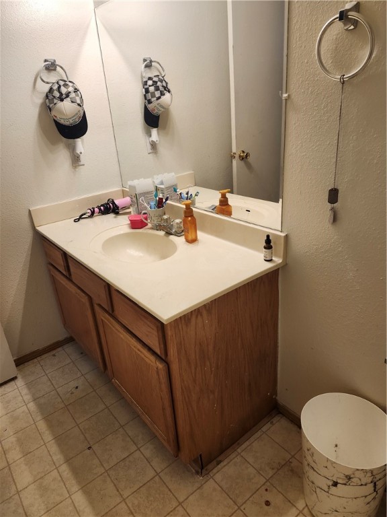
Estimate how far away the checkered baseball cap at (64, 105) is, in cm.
174.2
